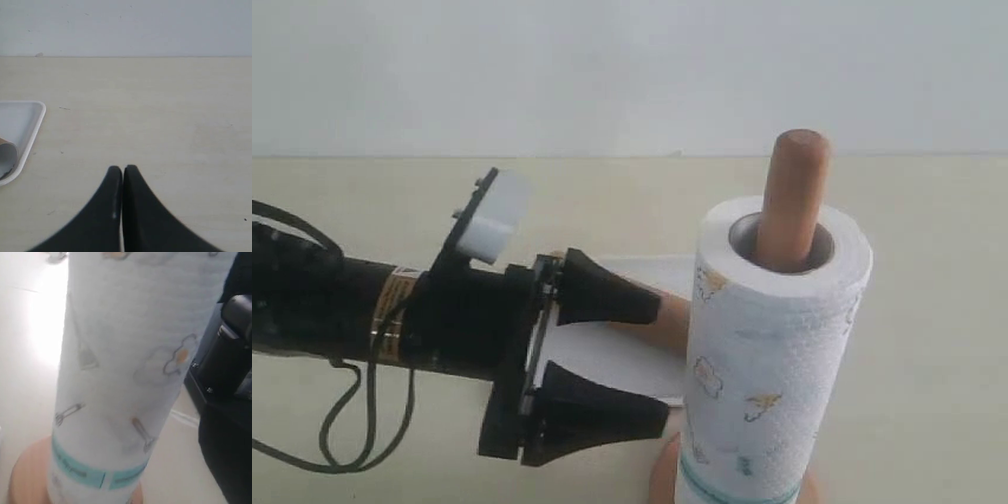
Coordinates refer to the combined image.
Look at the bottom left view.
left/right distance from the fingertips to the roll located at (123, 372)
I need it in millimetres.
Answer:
I'd say 12 mm right.
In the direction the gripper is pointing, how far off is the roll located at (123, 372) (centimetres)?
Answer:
2 cm forward.
